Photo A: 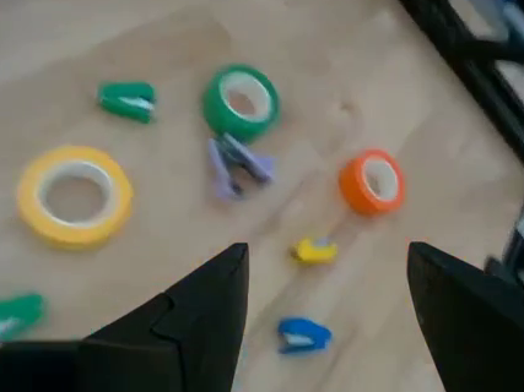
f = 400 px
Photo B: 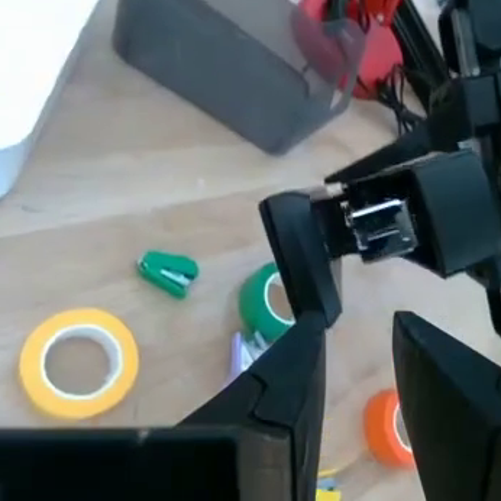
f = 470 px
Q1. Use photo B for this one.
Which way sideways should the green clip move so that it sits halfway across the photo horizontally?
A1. Right

